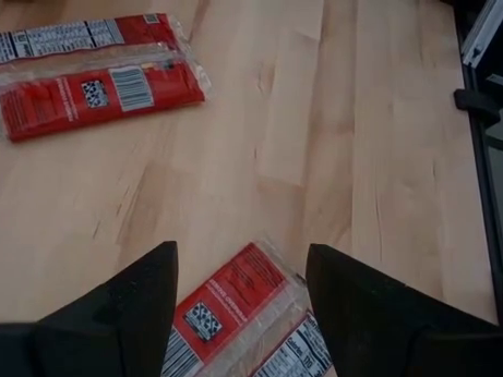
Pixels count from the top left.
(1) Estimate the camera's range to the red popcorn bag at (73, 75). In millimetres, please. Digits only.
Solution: 284
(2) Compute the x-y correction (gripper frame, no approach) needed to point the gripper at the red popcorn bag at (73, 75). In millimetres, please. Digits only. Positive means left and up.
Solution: [+125, +53]
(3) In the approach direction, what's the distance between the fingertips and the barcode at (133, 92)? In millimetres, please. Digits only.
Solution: 210
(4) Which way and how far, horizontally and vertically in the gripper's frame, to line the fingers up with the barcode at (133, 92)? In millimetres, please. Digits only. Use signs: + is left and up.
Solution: [+79, +39]
